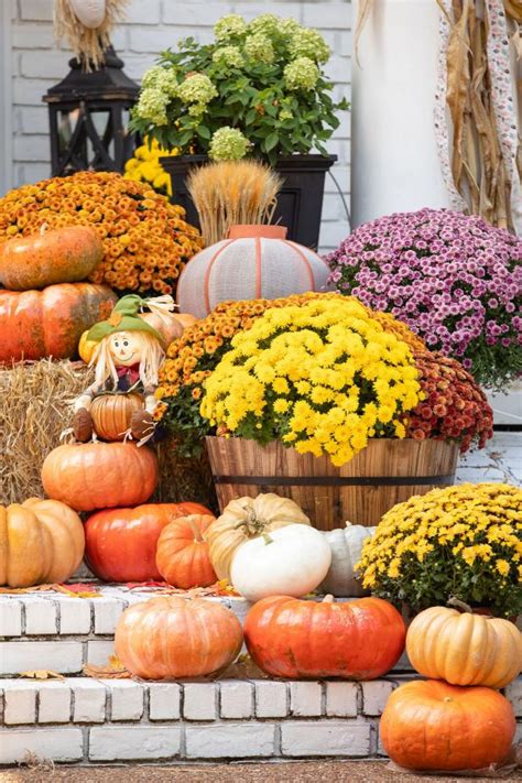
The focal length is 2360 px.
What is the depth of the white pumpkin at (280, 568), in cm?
623.1
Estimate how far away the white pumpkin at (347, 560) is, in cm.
653.9
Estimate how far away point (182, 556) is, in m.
6.868
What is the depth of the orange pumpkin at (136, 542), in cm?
721.0
